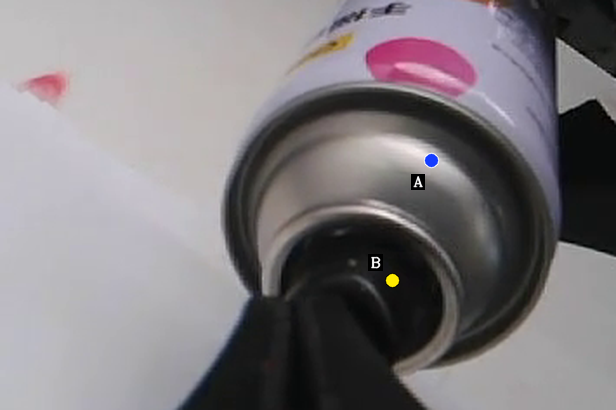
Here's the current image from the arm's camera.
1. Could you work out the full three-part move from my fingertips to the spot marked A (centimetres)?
2.0 centimetres to the right, then 2.7 centimetres up, then 2.1 centimetres forward
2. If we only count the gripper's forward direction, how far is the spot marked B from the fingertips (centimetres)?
0.9 centimetres
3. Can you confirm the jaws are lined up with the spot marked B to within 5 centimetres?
Yes
